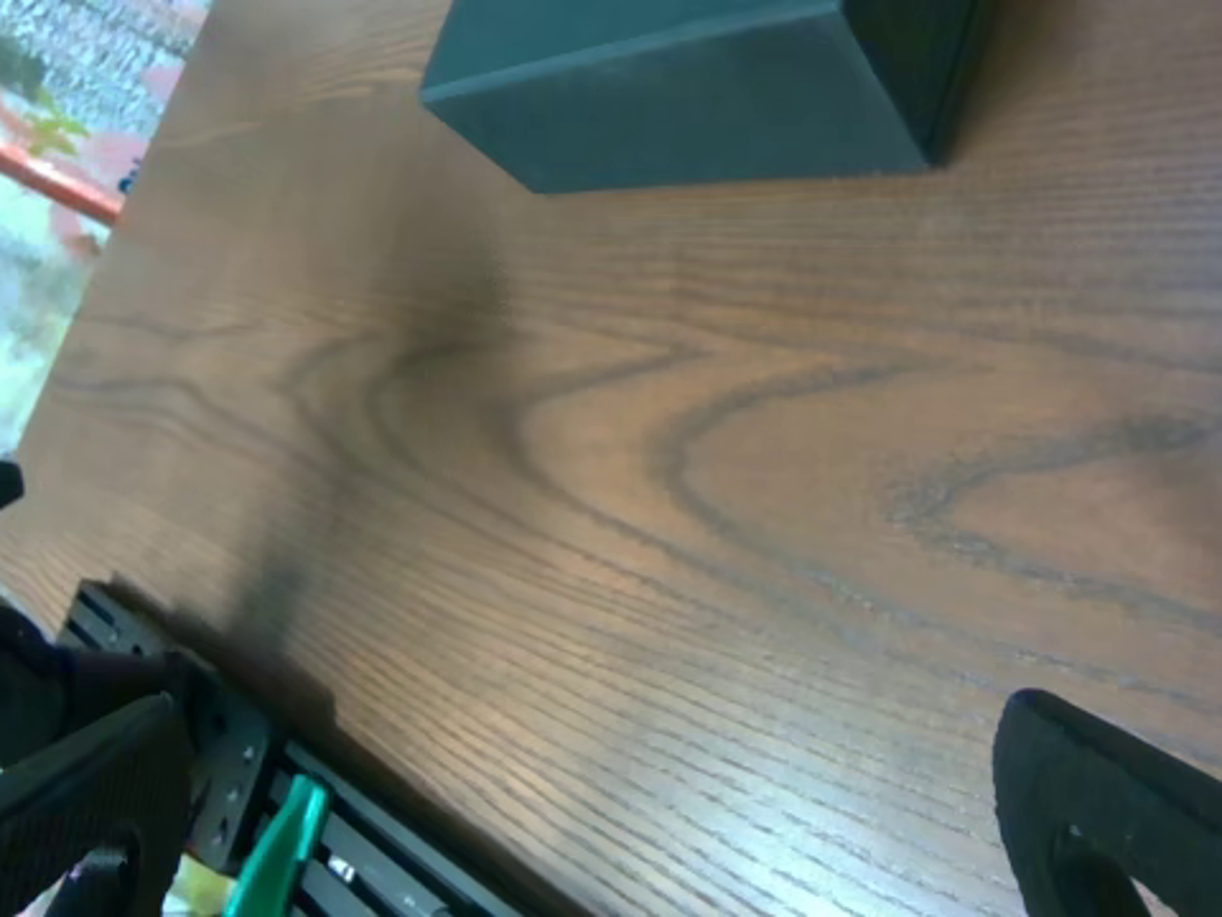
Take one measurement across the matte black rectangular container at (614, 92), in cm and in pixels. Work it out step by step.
Actual span ≈ 20.6 cm
Edge pixels: (423, 96), (958, 96)
Span in pixels = 958 − 423 = 535 px
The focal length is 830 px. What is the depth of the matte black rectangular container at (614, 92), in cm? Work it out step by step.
Distance from the camera = focal length × actual span ÷ span in pixels = 830 × 20.6 ÷ 535 = 32.0 cm
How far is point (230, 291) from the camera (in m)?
0.623
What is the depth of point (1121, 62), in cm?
25.2
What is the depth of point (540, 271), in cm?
39.7
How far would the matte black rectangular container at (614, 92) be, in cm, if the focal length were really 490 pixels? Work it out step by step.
Distance from the camera = focal length × actual span ÷ span in pixels = 490 × 20.6 ÷ 535 = 18.9 cm
